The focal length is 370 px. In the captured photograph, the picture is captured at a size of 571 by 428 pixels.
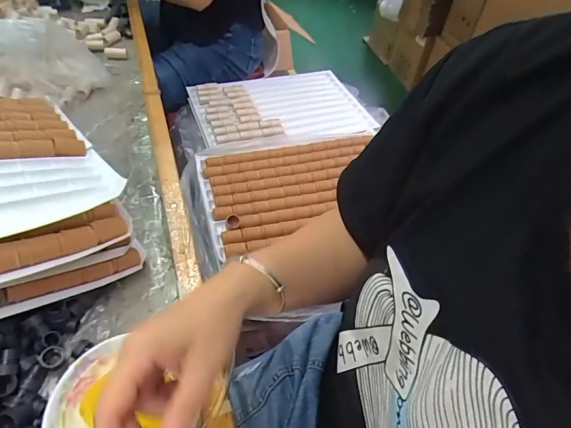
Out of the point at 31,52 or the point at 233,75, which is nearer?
the point at 31,52

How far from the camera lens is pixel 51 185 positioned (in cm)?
39.3

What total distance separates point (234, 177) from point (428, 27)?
1.75 meters

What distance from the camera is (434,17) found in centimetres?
189.6

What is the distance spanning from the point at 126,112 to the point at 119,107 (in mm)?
33

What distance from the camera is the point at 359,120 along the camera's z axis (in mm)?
1010

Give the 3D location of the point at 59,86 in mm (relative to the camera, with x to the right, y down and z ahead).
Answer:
(-408, -230, 660)

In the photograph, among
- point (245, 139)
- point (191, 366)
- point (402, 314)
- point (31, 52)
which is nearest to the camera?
point (191, 366)

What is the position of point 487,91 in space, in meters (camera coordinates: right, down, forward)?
(0.118, -0.072, 0.215)

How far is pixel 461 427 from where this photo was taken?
20.3cm

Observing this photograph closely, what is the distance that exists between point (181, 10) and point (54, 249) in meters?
0.80

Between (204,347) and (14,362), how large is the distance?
23.8cm

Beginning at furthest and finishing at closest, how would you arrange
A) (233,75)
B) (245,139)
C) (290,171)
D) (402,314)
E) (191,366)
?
(233,75) → (245,139) → (290,171) → (402,314) → (191,366)

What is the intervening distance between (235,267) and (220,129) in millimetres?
673

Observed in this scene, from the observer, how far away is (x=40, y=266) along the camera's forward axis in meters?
0.35

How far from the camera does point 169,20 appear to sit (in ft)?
3.18

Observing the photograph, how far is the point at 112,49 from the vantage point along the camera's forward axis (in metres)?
0.83

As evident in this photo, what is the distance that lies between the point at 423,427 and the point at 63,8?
1204 mm

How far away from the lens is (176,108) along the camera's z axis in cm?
110.3

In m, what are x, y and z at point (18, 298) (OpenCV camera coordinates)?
(-0.265, 0.084, 0.363)

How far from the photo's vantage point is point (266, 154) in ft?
2.68

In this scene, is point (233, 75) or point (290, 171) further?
point (233, 75)
